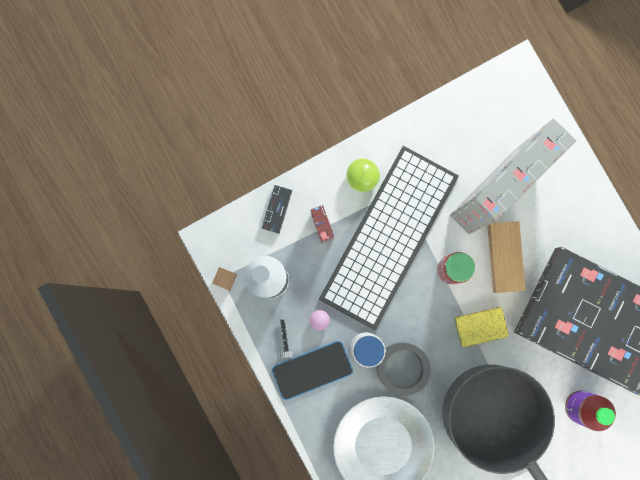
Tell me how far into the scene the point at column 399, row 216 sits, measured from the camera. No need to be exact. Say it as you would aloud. One hundred eighty-five centimetres
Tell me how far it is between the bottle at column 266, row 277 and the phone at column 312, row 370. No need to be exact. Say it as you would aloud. Thirty-five centimetres
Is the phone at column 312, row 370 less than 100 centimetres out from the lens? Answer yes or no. No
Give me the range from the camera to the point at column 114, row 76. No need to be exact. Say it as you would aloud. Two hundred sixty centimetres
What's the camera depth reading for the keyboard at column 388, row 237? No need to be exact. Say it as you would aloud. One hundred eighty-five centimetres
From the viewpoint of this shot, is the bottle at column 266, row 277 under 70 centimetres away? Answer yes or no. No
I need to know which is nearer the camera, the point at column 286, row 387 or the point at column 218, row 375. The point at column 286, row 387
